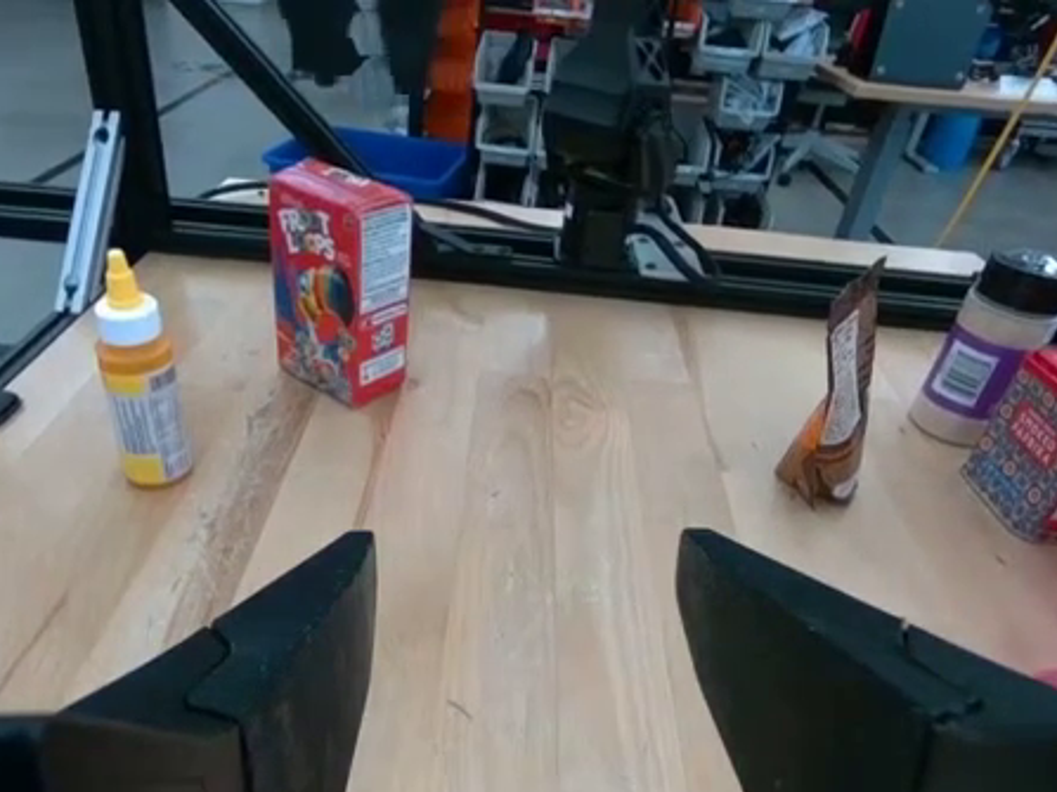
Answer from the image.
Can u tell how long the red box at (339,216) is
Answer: It comes to about 13.0 centimetres.
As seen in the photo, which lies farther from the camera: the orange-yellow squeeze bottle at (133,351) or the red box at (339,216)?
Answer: Farther: the red box
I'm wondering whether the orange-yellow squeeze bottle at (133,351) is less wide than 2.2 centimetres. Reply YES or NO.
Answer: NO
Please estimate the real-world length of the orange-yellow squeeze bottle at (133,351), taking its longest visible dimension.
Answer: It comes to about 11.6 centimetres.
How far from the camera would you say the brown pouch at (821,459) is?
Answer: 39.1 centimetres or so.
